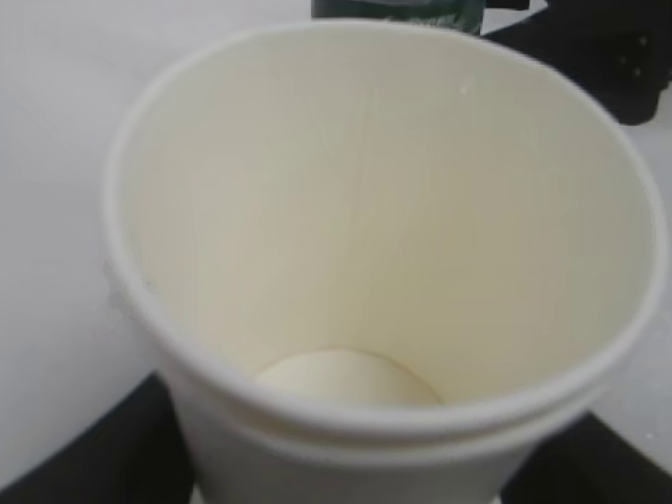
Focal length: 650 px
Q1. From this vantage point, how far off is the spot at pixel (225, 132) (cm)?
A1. The spot at pixel (225, 132) sits about 11.0cm away.

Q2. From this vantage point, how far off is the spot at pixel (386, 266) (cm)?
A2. The spot at pixel (386, 266) sits about 14.8cm away.

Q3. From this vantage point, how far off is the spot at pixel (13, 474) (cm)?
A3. The spot at pixel (13, 474) sits about 15.8cm away.

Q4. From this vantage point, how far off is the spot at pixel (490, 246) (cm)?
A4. The spot at pixel (490, 246) sits about 12.4cm away.

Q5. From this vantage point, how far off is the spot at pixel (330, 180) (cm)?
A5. The spot at pixel (330, 180) sits about 13.0cm away.

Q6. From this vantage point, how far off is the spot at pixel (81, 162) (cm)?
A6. The spot at pixel (81, 162) sits about 25.2cm away.

